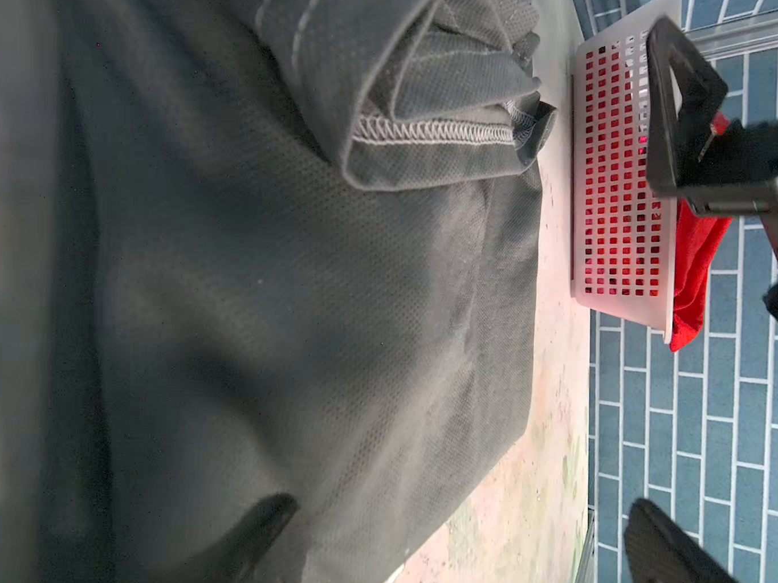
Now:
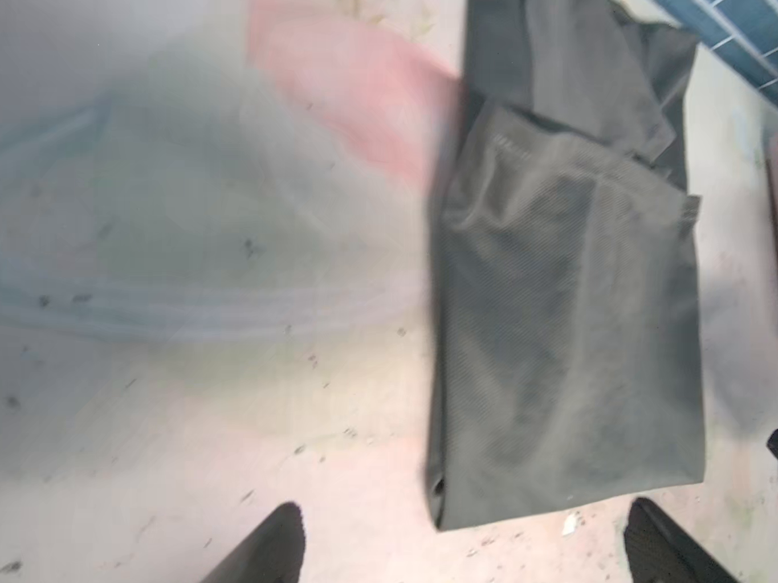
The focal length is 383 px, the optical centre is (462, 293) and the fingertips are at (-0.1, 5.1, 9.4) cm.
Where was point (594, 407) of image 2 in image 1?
[444, 395]
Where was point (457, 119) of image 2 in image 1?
out of view
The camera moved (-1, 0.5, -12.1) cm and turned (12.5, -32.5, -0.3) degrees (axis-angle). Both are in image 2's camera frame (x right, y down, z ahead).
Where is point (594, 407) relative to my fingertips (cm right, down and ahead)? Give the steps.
Same point in image 1: (444, 395)
Lens distortion: small
Corrected for the turn = (444, 395) rotated by (-12.5, 32.5, 0.3) degrees = (692, 520)
Shift in y = 520 - 407 = 113 px
Pixels from centre = 520 - 293 = 227 px
Depth = (focal length × move down - pixels from centre × move ahead) / shift = (383 × 0.5 - 227 × (-12.1)) / 113 = (191.5 - (-2746.7)) / 113 = 2938.2 / 113 = 26.0 cm
Right of the camera ≈ 9.0 cm
Down from the camera ≈ 7.2 cm
From the fingertips = (right, down, depth) - fingertips = (9.0, 7.2, 26.0) - (-0.1, 5.1, 9.4) = (9.1, 2.1, 16.6) cm
Would the fingertips close on that exact spot? no
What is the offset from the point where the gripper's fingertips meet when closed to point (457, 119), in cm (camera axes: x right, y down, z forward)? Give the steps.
Same point in image 1: out of view, so can't triangulate
Depth by eye ≈ 22.4 cm
Right of the camera ≈ -0.3 cm
Down from the camera ≈ -9.5 cm
From the fingertips = (right, down, depth) - fingertips = (-0.3, -9.5, 22.4) - (-0.1, 5.1, 9.4) = (-0.2, -14.6, 13.0) cm
Would the fingertips close on that exact spot? no
